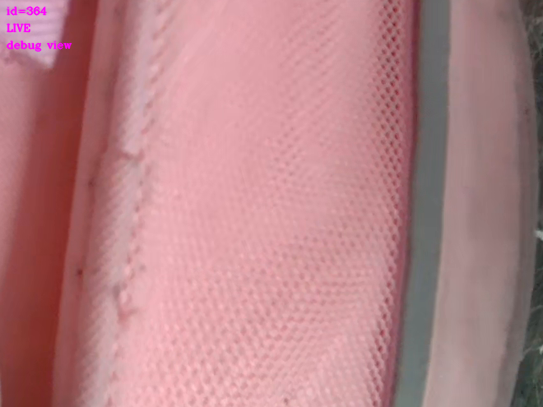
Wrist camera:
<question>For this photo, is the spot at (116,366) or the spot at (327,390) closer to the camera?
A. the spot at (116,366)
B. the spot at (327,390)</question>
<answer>A</answer>
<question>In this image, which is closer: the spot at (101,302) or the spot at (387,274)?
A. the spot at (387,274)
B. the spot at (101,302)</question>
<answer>B</answer>
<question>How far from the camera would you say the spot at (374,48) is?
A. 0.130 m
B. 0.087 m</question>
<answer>A</answer>
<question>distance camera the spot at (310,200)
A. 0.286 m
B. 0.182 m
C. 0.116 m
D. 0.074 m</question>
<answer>C</answer>
